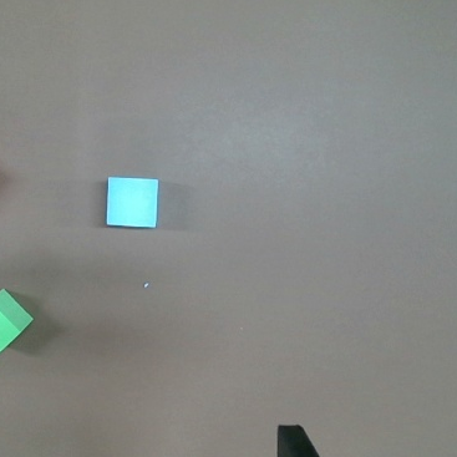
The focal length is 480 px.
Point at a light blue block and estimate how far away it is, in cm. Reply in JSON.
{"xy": [132, 201], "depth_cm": 59.0}
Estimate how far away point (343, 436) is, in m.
0.698
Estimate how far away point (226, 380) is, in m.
0.685
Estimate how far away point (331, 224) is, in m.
0.652
